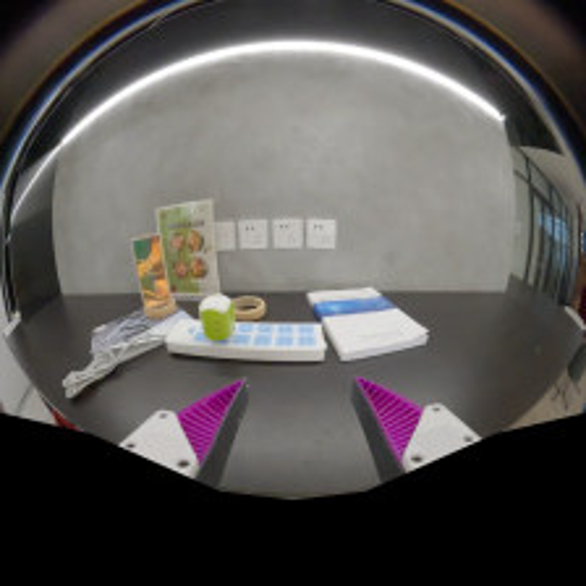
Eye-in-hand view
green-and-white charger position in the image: (215, 320)
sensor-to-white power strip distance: 42.5 centimeters
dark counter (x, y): (472, 354)
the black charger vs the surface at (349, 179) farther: No black charger visible
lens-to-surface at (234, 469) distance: 21.0 centimeters
